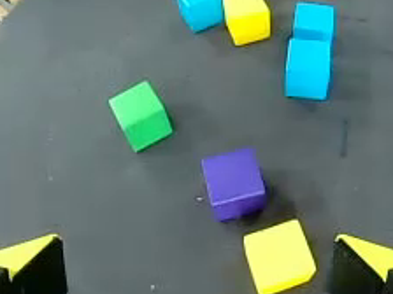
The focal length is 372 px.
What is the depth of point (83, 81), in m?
0.302
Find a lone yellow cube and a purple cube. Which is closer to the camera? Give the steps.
Lone yellow cube: at (280, 258), depth ≈ 17.0 cm
Purple cube: at (235, 181), depth ≈ 19.9 cm
Depths: 17.0 < 19.9
Answer: lone yellow cube
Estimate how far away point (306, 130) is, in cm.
24.7
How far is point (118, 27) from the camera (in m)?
0.339
